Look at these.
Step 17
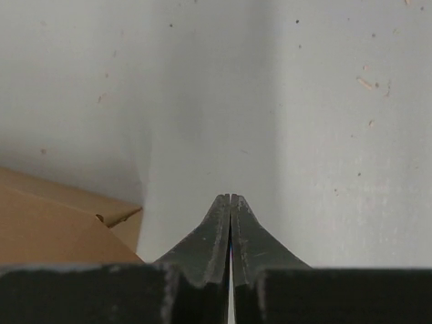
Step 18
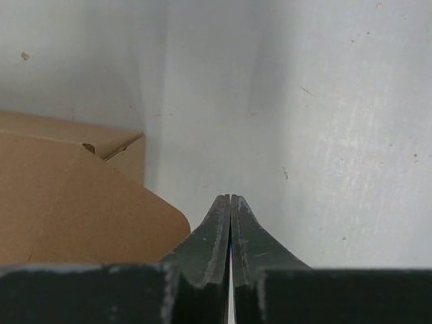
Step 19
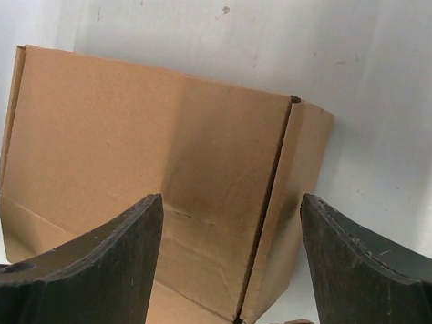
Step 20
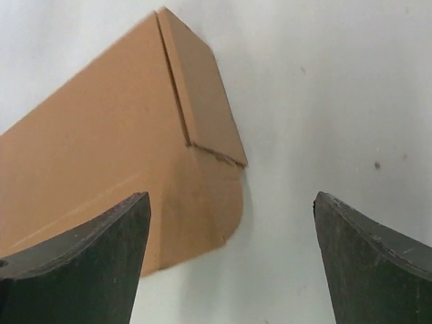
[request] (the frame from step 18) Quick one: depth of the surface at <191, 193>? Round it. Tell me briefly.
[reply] The camera is 19cm from the surface at <191, 193>.
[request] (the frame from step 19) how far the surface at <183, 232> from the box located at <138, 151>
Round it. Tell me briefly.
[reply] It comes to 4cm.
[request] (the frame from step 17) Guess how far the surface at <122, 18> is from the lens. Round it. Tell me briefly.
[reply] Estimated at 23cm.
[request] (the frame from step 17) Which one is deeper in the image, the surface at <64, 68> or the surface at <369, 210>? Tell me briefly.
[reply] The surface at <64, 68>, I'd say.
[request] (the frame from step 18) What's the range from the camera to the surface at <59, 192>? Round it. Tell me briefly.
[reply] Maybe 13cm.
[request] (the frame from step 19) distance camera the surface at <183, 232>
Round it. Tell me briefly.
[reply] Its depth is about 15cm.
